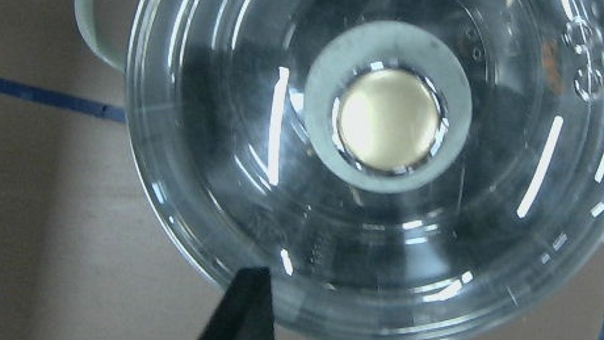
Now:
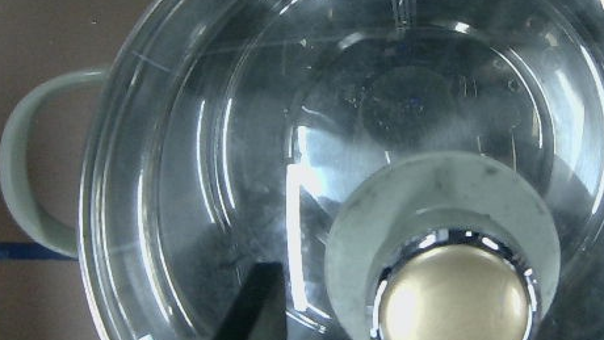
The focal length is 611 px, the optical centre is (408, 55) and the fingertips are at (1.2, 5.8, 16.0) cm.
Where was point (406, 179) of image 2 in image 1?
[375, 36]
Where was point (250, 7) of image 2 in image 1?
out of view
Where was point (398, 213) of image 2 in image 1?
[365, 58]
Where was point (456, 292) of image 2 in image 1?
[392, 101]
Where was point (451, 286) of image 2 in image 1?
[390, 96]
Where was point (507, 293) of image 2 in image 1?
[427, 112]
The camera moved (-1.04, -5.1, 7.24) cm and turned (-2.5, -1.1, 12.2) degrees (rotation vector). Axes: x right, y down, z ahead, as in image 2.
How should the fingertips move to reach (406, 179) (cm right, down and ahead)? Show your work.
Match in image 1: (375, 36)
Lens distortion: small
Corrected for the turn = (375, 36) rotated by (2.5, 1.1, -12.2) degrees = (381, 16)
Disparity in y = 16 − 179 = -163 px
Pixels from centre = 16 − 55 = -39 px
Depth = (focal length × move down − pixels from centre × move ahead) ÷ disparity = (611 × (-5.1) − (-39) × 7.24) ÷ (-163) = (-3116.1 − (-282.36)) ÷ (-163) = -2833.74 ÷ (-163) = 17.4 cm
Right of the camera = (x − centre x) × depth ÷ focal length = (406 − 408) × 17.4 ÷ 611 = -0.1 cm
Down from the camera = (y − centre y) × depth ÷ focal length = (179 − 55) × 17.4 ÷ 611 = 3.5 cm
From the fingertips = (right, down, depth) − fingertips = (-0.1, 3.5, 17.4) − (1.2, 5.8, 16.0) = (-1.3, -2.3, 1.4) cm
Would closing now pinch that exact spot? no
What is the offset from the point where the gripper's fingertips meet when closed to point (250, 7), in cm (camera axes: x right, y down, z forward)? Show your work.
Match in image 1: out of view, so can't triangulate
Estimated depth ≈ 21.2 cm
Right of the camera = (x − centre x) × depth ÷ focal length = (250 − 408) × 21.2 ÷ 611 = -5.5 cm
Down from the camera = (y − centre y) × depth ÷ focal length = (7 − 55) × 21.2 ÷ 611 = -1.7 cm
From the fingertips = (right, down, depth) − fingertips = (-5.5, -1.7, 21.2) − (1.2, 5.8, 16.0) = (-6.7, -7.5, 5.2) cm
Would closing now pinch that exact spot? no
